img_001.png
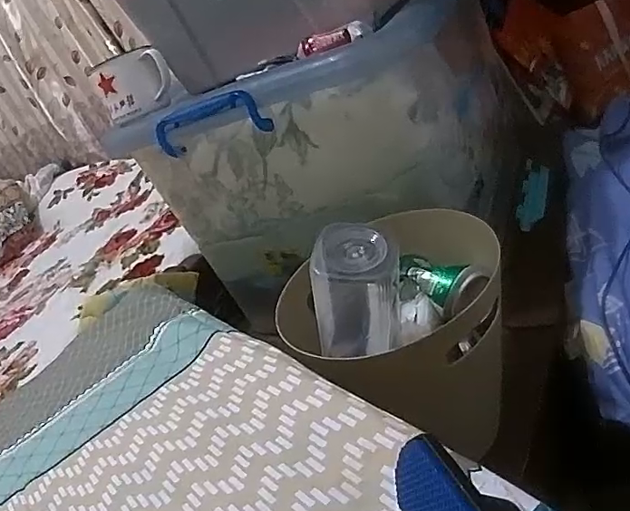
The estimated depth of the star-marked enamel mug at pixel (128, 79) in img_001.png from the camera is 67.6 cm.
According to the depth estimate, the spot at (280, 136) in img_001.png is 61.0 cm from the camera.
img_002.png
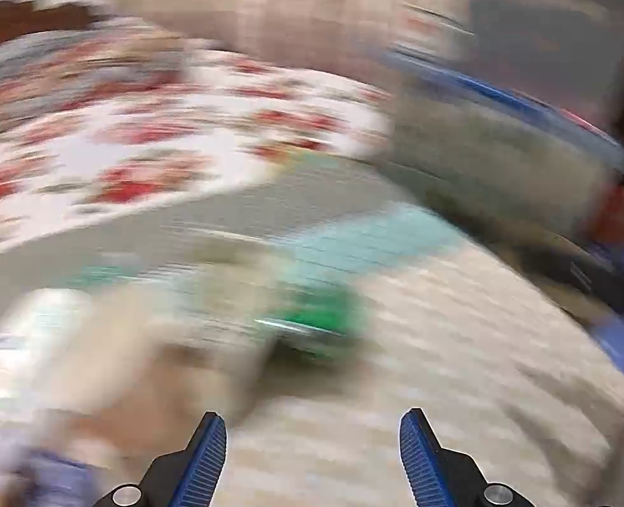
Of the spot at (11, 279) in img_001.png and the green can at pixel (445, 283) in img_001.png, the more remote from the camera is the spot at (11, 279) in img_001.png.
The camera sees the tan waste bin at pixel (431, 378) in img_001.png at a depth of 43.3 cm.
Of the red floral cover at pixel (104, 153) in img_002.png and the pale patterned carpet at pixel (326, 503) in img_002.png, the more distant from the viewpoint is the red floral cover.
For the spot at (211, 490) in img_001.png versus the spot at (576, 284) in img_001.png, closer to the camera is the spot at (211, 490) in img_001.png.
